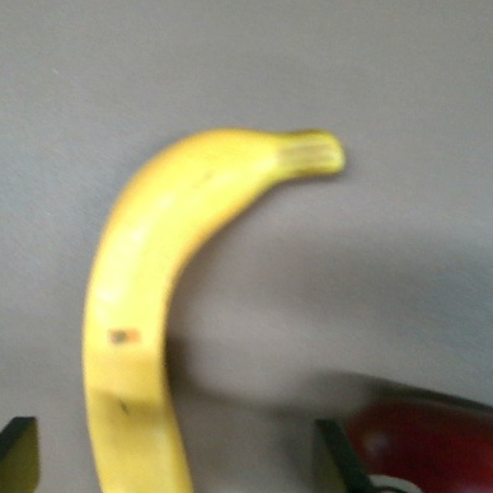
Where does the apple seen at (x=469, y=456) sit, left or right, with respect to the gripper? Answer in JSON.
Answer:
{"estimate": "right"}
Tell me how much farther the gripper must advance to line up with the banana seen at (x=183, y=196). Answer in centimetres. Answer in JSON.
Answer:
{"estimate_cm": 2.8}
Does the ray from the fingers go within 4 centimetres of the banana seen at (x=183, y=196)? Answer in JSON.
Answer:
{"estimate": false}
